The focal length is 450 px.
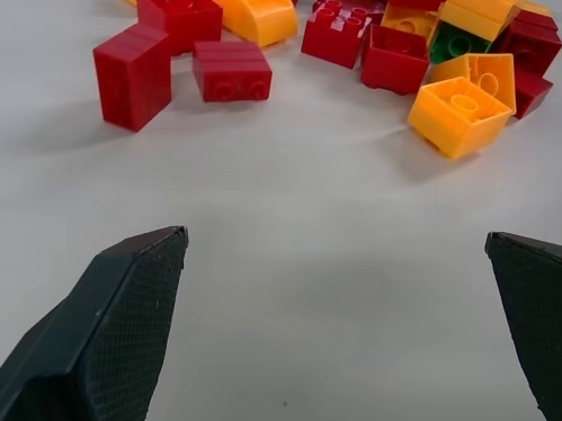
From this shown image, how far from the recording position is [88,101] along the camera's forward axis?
203 mm

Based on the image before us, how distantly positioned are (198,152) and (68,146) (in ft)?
0.168

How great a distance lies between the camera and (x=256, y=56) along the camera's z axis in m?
0.211

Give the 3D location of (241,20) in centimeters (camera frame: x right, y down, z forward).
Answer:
(-2.1, -10.2, 24.1)

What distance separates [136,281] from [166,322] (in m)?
0.018

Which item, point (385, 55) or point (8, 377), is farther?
point (385, 55)

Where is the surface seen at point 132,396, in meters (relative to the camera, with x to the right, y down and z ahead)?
(-0.024, 0.030, 0.072)

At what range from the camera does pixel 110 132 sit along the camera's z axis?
0.625 feet

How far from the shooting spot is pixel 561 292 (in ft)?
0.234

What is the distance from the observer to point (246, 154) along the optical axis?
0.633 feet

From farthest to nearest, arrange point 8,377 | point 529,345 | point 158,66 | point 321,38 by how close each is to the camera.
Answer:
1. point 321,38
2. point 158,66
3. point 529,345
4. point 8,377

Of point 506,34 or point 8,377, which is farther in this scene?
point 506,34

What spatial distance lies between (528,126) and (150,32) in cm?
20.0

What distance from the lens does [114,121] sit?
19.0 cm

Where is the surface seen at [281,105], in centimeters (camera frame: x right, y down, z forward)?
(0.0, -5.2, 22.2)

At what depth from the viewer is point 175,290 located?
96 mm

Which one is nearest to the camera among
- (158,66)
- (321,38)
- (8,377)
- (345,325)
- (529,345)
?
(8,377)

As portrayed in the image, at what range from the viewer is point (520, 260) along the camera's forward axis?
8.6cm

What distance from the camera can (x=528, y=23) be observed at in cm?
25.9

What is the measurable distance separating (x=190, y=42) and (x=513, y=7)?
0.548 ft

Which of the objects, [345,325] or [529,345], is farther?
[345,325]

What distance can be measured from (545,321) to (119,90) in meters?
0.162

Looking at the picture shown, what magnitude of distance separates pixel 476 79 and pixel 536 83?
4.8 cm
